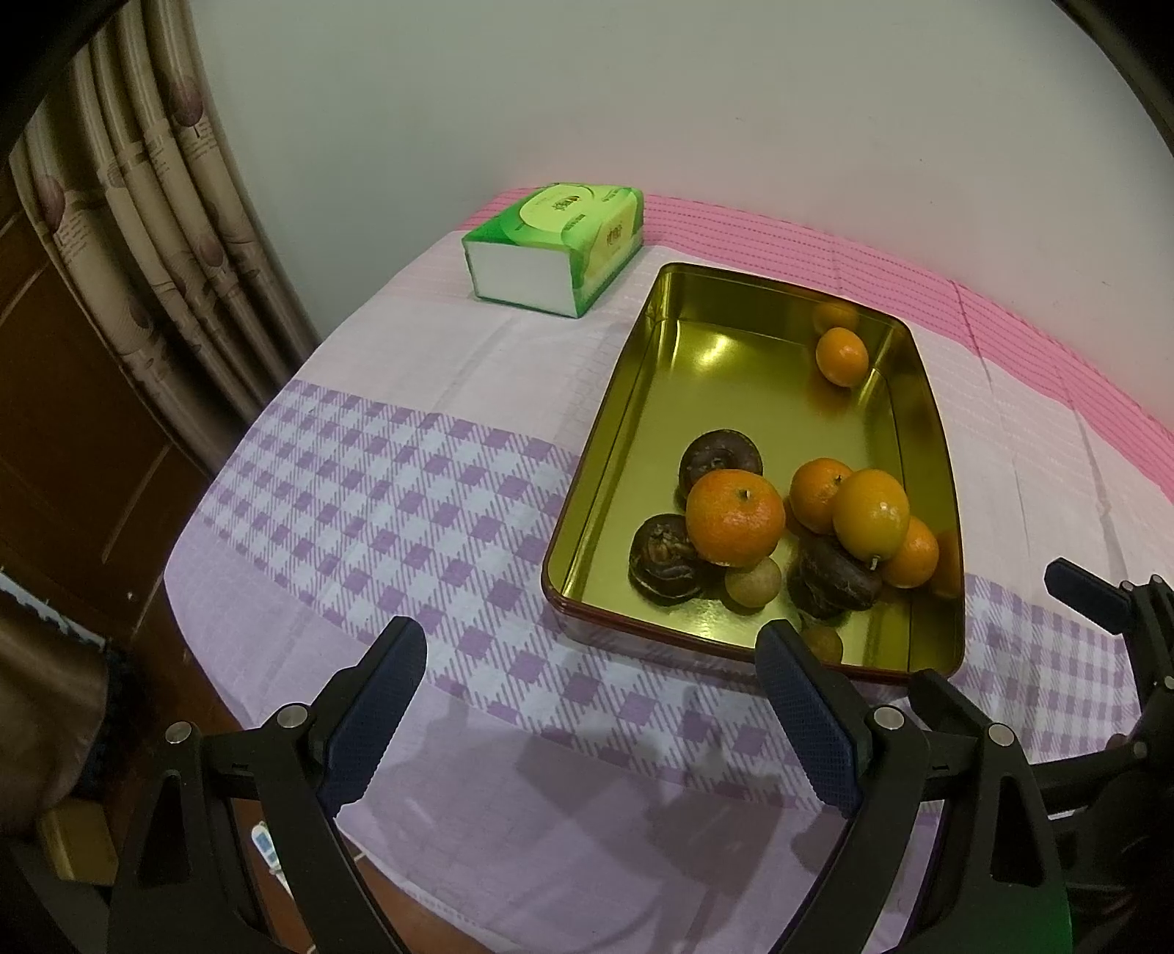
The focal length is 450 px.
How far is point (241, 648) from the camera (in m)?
0.189
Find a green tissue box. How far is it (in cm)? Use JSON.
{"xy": [548, 253], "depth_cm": 27.4}
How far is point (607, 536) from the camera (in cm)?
21.4
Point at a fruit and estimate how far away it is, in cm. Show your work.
Pixel: (735, 518)
Opposite edges: (735, 470), (735, 566)
Span in pixels = 566 - 470 = 96 px
Actual span ≈ 3.7 cm
Distance = focal length · actual span / span in pixels = 450 · 3.7 / 96 = 17.3 cm
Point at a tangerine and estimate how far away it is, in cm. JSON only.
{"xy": [841, 356], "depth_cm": 24.1}
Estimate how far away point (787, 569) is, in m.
0.199
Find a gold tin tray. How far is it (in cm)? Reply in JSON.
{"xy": [719, 349], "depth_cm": 28.1}
